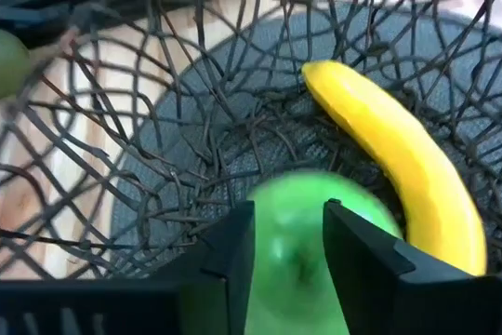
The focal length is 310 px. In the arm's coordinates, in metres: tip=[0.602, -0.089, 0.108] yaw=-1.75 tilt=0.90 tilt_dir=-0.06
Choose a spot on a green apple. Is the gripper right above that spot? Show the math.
Green apple: pixel (297, 223)
Going straight down, the gripper lands at: (297, 223)
Offset right in the picture ≈ 0.000 m
Offset up in the picture ≈ 0.001 m
Picture right, in the arm's axes = (cos(yaw), sin(yaw)) = (cos(-1.75), sin(-1.75)) = (-0.178, -0.984)
Picture up, in the arm's axes = (-sin(yaw), cos(yaw)) = (0.984, -0.178)
Move = offset right × picture right + offset up × picture up = 0.000 × (-0.178, -0.984) + 0.001 × (0.984, -0.178) = (0.001, 0.000) m
Target = tip + move = (0.602, -0.089) + (0.001, 0.000) = (0.603, -0.089) m
Length of the move = √(0.001² + 0.000²) = 0.001 m
Lined up (within 0.02 m)? 0.001 < 0.02, so yes
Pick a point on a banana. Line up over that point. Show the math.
Banana: pixel (424, 172)
Going straight down, the gripper lands at: (297, 223)
Offset right in the picture ≈ 0.064 m
Offset up in the picture ≈ 0.037 m
Picture right, in the arm's axes = (cos(yaw), sin(yaw)) = (cos(-1.75), sin(-1.75)) = (-0.178, -0.984)
Picture up, in the arm's axes = (-sin(yaw), cos(yaw)) = (0.984, -0.178)
Move = offset right × picture right + offset up × picture up = 0.064 × (-0.178, -0.984) + 0.037 × (0.984, -0.178) = (0.025, -0.070) m
Target = tip + move = (0.602, -0.089) + (0.025, -0.070) = (0.627, -0.159) m
Length of the move = √(0.025² + (-0.070)²) = 0.074 m
Already lined up (within 0.02 m)? 0.074 ≥ 0.02, so no
